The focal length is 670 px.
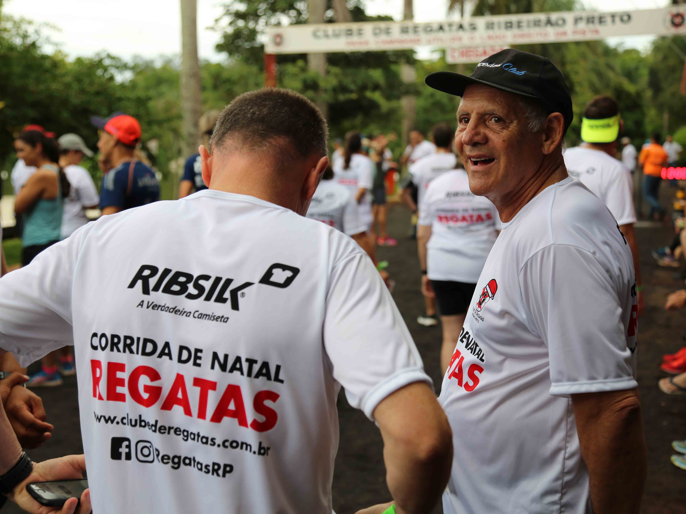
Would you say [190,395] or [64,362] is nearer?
[190,395]

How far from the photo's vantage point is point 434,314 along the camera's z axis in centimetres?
774

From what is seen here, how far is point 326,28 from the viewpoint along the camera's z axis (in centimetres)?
1425

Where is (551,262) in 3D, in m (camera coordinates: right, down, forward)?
(0.54, 0.02, 1.74)

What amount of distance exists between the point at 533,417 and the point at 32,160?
206 inches

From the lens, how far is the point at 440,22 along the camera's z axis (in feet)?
45.3

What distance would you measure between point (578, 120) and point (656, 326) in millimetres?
29095

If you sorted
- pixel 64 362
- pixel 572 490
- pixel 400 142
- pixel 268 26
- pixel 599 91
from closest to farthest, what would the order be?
1. pixel 572 490
2. pixel 64 362
3. pixel 268 26
4. pixel 400 142
5. pixel 599 91

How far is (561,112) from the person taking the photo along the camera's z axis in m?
2.05

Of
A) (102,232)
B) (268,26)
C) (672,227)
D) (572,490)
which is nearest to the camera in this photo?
(102,232)

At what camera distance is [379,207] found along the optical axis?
13.2m

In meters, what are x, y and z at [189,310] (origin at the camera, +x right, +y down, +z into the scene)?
(-0.33, 0.11, 1.41)

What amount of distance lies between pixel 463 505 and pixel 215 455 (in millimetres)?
950

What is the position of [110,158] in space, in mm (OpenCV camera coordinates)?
(-1926, -818, 5497)

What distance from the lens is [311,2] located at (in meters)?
18.8

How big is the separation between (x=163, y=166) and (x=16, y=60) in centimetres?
790

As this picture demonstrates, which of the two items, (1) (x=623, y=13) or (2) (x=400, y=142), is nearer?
(1) (x=623, y=13)

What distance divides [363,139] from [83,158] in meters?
7.09

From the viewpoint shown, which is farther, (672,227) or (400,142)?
(400,142)

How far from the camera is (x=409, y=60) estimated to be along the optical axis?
2547 cm

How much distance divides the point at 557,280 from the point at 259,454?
87 cm

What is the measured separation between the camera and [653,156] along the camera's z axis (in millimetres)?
15667

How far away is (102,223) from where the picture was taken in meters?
1.55
